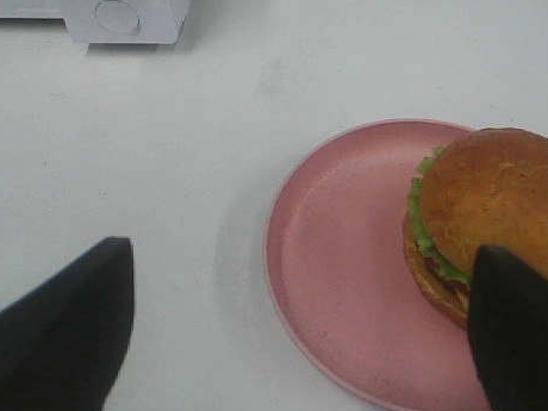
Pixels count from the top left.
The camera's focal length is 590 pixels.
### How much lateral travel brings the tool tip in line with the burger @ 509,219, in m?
0.106 m to the right, approximately.

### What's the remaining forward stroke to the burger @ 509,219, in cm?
Around 16.5 cm to go.

